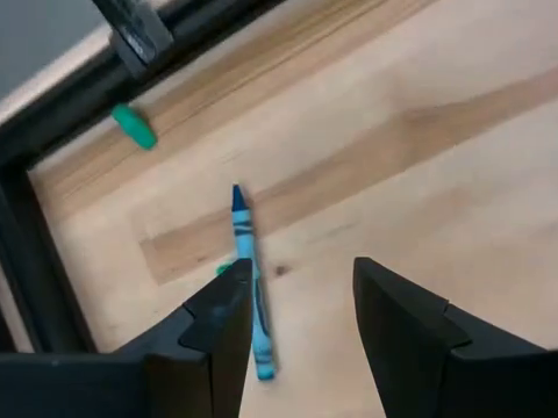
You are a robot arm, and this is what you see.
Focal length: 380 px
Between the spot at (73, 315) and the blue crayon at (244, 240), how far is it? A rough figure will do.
approximately 105 millimetres
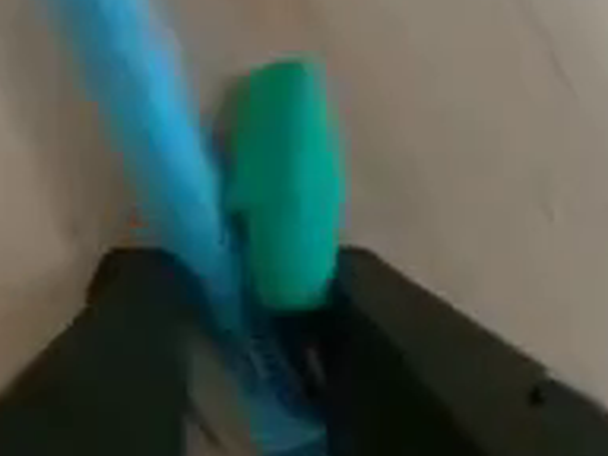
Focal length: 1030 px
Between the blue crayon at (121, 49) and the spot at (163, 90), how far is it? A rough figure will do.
approximately 5 millimetres
